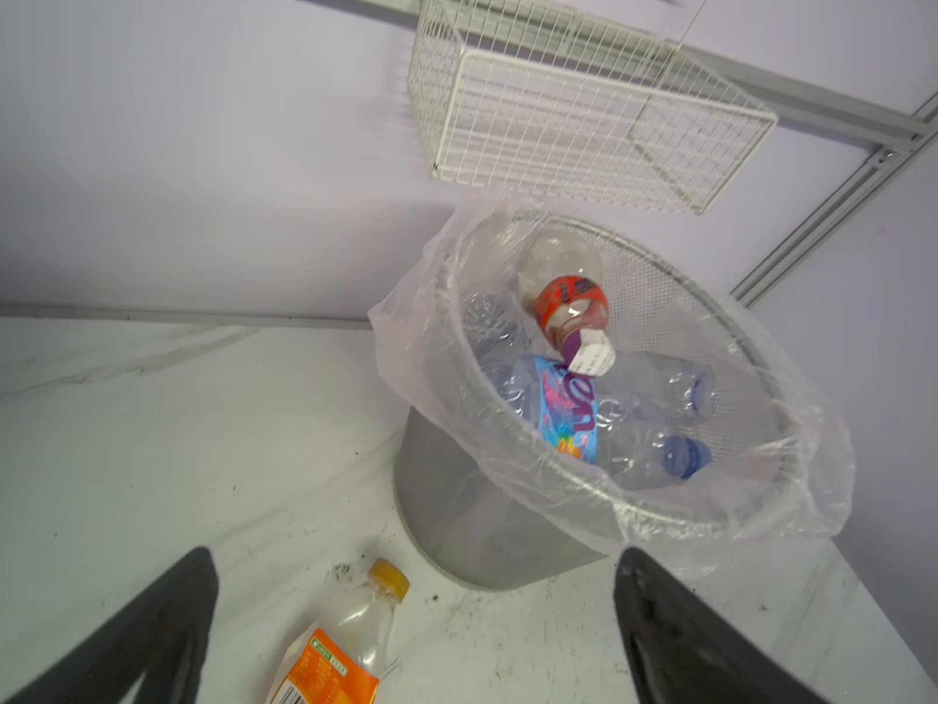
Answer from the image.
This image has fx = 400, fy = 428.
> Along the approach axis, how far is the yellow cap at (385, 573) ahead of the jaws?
177 mm
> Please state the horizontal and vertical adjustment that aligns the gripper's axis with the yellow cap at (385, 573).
29 mm to the left and 250 mm down
